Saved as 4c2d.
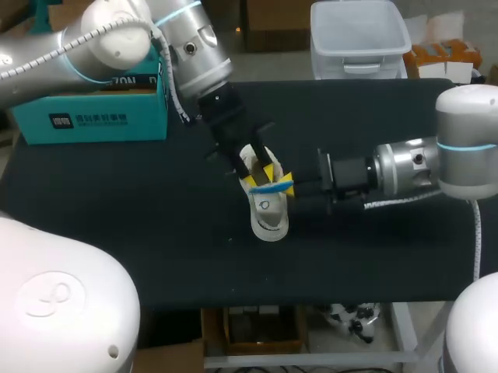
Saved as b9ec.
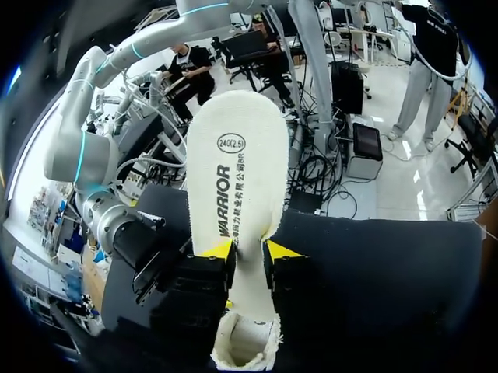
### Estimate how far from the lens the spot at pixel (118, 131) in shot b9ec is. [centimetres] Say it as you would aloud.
One hundred three centimetres

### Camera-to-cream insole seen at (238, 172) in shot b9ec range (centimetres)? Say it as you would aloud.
Ten centimetres

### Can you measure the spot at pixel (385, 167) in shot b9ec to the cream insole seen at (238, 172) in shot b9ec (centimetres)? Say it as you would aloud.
One hundred thirty-eight centimetres

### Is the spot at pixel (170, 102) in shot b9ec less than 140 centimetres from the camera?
No

